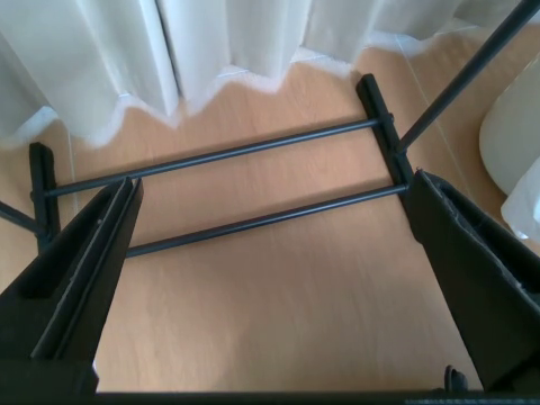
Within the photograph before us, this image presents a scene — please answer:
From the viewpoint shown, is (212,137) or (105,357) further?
(212,137)

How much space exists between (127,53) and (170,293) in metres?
0.462

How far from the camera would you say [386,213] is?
802 millimetres

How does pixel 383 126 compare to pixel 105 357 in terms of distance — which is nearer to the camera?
pixel 105 357

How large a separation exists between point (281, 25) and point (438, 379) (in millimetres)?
725

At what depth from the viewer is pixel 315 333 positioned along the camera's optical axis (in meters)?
0.705

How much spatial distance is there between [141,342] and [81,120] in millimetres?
466

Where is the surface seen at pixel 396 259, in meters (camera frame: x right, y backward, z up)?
(0.257, -0.768, -0.116)

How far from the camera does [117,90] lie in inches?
30.89

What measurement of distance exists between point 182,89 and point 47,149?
0.335 m

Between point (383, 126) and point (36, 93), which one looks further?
point (383, 126)

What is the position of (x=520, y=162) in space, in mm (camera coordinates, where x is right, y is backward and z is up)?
(488, -744, 78)

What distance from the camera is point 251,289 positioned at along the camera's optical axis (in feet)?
2.384

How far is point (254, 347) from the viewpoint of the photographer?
0.689 meters

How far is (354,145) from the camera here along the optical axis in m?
0.854

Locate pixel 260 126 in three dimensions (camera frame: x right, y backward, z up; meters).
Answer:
(-0.024, -0.856, 0.177)

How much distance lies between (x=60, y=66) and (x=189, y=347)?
55.8 centimetres

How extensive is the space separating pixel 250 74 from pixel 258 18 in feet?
0.644

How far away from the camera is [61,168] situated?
2.580 ft

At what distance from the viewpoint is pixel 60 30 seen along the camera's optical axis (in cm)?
57.7

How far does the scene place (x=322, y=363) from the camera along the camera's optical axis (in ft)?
2.254
